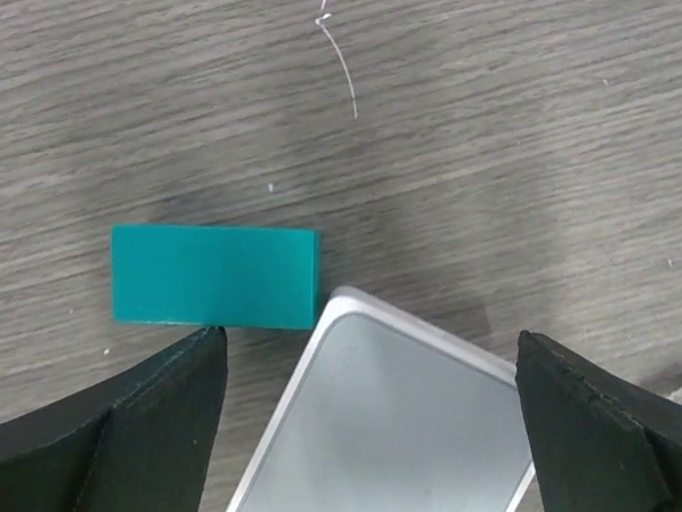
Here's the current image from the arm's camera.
depth from camera for the teal block
[cm] Just the number.
14.0
Along its longest axis, how long is the teal block? [cm] Just the number.
5.0
In this image, is the teal block narrower than 5 centimetres? Return a boolean.
true
